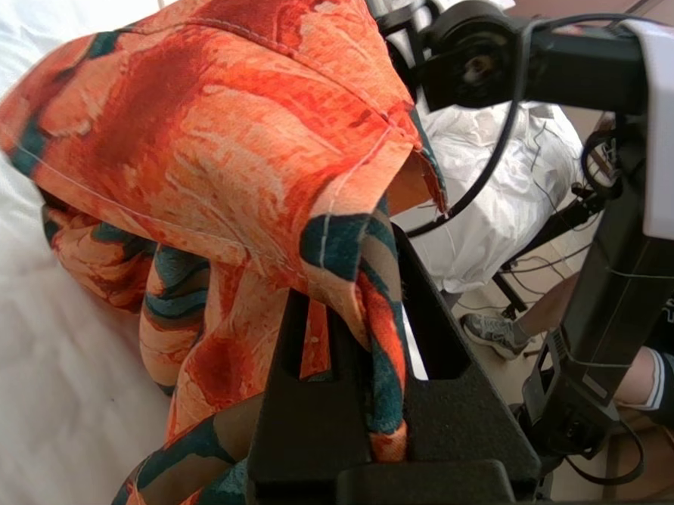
For this image, determine the depth of the spot at pixel x=139, y=395. I need it in cm. Roughly is fine. 42 centimeters
So how far away from us is the spot at pixel x=157, y=407 in this picture, in cm? Roughly is fine. 43 centimeters
Depth check: which is nearer the camera, the spot at pixel x=55, y=298 or the spot at pixel x=3, y=468? The spot at pixel x=3, y=468
Where along the depth axis is the spot at pixel x=109, y=410, counting from the camera, in cm? Roughly is fine. 40 centimeters
In this picture, how far from the camera is the spot at pixel x=56, y=478, in cm? Roughly is fine. 36 centimeters
